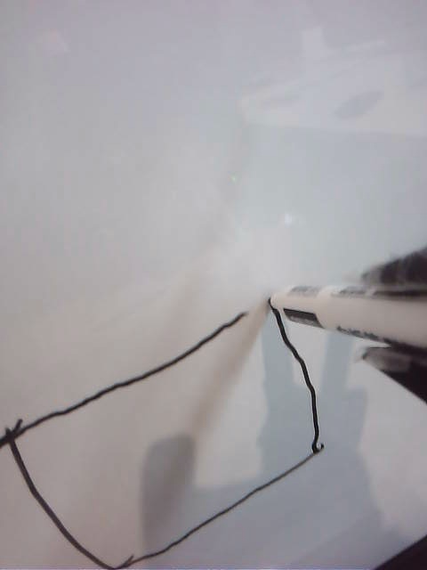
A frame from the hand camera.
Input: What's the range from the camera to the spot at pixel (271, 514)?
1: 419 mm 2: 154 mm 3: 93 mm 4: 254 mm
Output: 4: 254 mm
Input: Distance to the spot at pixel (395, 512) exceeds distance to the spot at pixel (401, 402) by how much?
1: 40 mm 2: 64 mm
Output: 1: 40 mm
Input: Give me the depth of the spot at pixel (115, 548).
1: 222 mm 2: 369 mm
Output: 1: 222 mm
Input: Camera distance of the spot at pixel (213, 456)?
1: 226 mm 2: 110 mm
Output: 1: 226 mm
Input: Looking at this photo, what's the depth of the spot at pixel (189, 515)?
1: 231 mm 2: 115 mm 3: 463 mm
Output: 1: 231 mm
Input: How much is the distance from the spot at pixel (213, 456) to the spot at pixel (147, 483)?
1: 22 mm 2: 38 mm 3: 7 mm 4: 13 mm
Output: 2: 38 mm
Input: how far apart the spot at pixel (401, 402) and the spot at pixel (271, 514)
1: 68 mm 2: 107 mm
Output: 2: 107 mm
